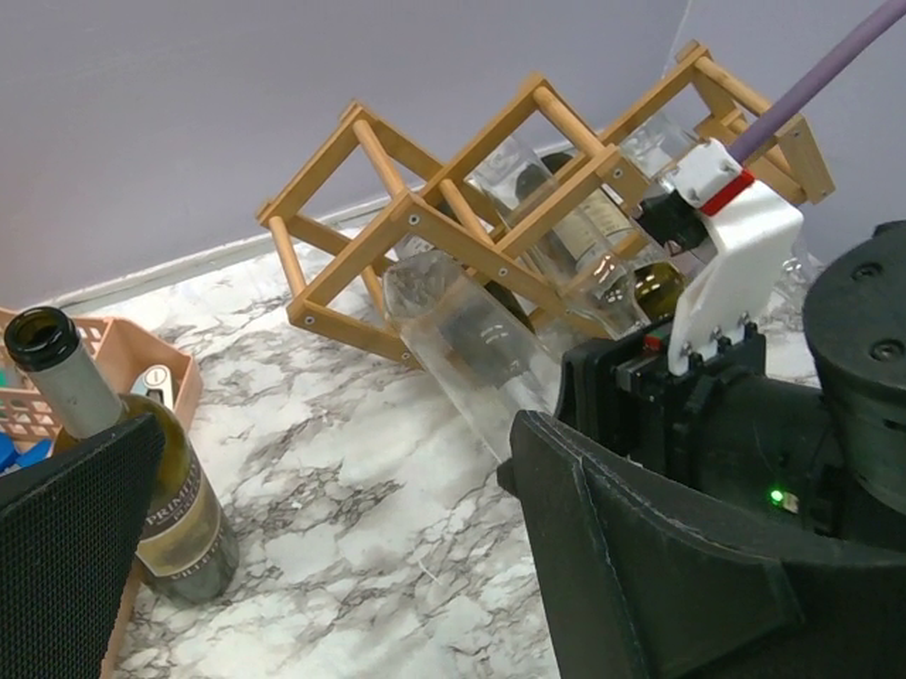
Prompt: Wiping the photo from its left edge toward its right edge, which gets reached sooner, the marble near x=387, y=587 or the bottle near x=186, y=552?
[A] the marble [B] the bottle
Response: [B] the bottle

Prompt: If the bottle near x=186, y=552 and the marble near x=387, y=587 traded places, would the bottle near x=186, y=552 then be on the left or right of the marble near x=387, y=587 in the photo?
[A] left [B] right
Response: [B] right

